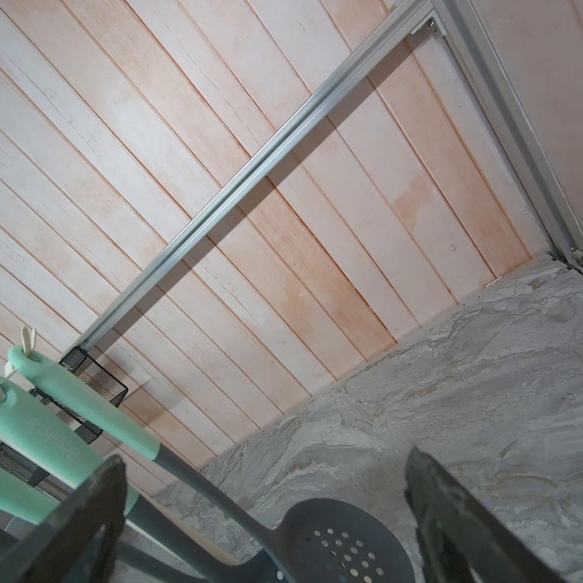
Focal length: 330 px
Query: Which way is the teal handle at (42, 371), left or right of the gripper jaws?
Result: The answer is left.
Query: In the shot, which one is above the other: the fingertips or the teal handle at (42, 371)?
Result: The teal handle at (42, 371) appears above the fingertips in the shot.
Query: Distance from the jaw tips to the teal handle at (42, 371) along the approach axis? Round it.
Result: 4in along the approach axis.
